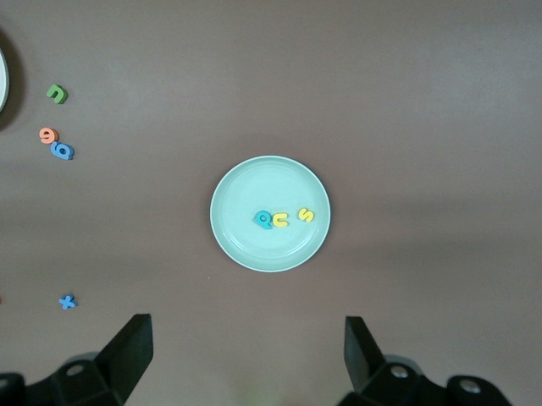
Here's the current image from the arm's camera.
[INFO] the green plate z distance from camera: 573 mm.
